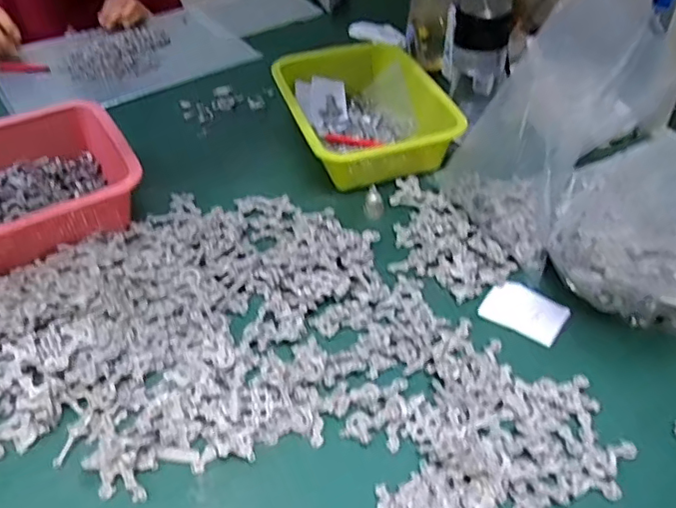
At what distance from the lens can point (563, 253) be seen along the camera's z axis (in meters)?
0.567

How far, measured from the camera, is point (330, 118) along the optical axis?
33.19 inches

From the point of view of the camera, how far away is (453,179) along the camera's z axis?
71.4 cm

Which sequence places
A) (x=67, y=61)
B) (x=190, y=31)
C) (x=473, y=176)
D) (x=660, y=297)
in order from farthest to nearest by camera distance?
(x=190, y=31)
(x=67, y=61)
(x=473, y=176)
(x=660, y=297)

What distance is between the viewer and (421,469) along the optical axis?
45.4 cm

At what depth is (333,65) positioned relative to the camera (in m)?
0.862

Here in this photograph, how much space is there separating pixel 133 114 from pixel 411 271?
20.75 inches

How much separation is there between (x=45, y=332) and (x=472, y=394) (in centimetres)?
38.4

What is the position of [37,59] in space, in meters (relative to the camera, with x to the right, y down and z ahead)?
(-0.520, -0.336, 1.006)

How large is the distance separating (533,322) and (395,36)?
27.00 inches

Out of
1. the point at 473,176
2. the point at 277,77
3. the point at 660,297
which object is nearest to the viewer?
the point at 660,297

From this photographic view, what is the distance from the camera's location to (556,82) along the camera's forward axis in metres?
0.837

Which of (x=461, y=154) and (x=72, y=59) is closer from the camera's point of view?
(x=461, y=154)

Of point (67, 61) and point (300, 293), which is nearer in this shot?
point (300, 293)

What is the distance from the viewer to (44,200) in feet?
2.271

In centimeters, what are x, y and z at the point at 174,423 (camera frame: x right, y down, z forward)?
(-13.6, 14.1, 48.3)

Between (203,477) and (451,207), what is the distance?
15.85 inches

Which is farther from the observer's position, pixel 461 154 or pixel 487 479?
pixel 461 154

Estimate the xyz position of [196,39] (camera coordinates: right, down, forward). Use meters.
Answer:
(-0.260, -0.393, 1.066)

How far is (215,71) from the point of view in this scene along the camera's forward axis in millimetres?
972

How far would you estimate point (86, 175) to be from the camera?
2.455 feet

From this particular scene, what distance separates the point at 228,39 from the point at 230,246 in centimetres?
57.0

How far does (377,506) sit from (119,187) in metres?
0.429
